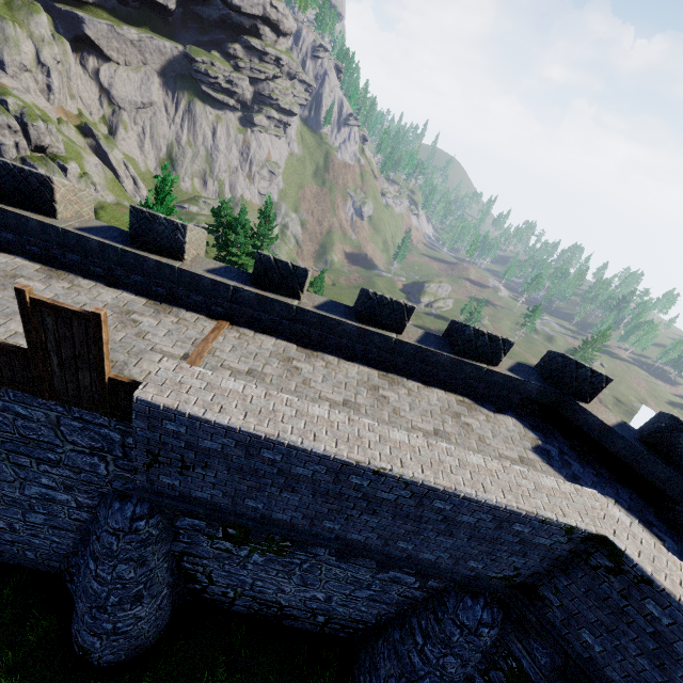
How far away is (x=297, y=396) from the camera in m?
7.54

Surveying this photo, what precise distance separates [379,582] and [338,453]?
5481 mm

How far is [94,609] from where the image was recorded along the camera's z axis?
7.84m

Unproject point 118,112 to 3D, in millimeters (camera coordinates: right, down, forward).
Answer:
(-42392, -43612, 65062)

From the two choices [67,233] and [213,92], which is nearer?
[67,233]

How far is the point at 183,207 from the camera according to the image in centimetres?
7006

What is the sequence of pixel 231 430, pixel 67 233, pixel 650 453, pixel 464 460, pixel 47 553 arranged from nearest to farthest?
pixel 231 430 → pixel 464 460 → pixel 67 233 → pixel 650 453 → pixel 47 553

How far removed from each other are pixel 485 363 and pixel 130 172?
74.6 m

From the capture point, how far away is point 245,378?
7469 millimetres

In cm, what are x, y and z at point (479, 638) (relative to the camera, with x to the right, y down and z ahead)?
(319, 687, 789)

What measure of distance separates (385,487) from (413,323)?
7293 cm

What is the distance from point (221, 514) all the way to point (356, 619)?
6.63 m

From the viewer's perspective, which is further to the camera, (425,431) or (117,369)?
(425,431)

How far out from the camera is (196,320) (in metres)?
8.48

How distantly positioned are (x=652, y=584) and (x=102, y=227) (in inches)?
520

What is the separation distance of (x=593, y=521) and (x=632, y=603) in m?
1.36

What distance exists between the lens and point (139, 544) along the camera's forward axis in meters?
7.42

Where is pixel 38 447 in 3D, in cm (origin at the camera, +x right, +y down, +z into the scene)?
(-596, 209, 673)

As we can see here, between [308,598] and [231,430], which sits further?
[308,598]

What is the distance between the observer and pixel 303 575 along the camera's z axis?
881 centimetres

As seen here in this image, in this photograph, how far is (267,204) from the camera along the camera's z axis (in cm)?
4478

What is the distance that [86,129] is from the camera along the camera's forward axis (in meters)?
58.2

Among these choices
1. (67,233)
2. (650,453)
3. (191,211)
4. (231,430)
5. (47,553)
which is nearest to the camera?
(231,430)
